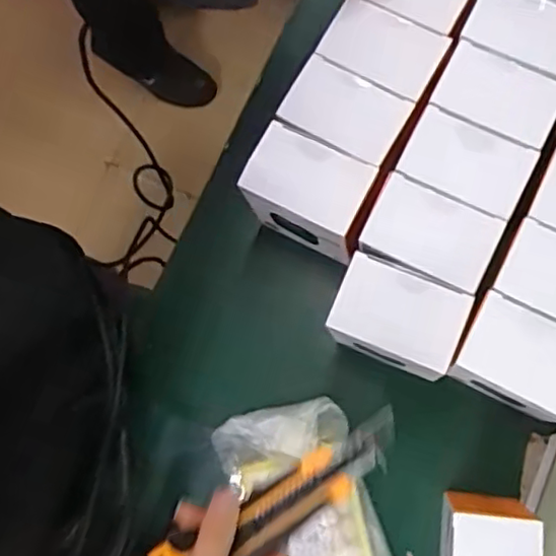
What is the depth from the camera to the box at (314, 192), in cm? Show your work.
Edge pixels: (247, 163), (356, 215)
True size across the line of sight ≈ 10.7 cm
Apparent size = √((356 − 247)² + (215 − 163)²) = 121 px
Focal length ≈ 640 px
Depth = focal length × true size / apparent size = 640 × 10.7 / 121 = 56.6 cm
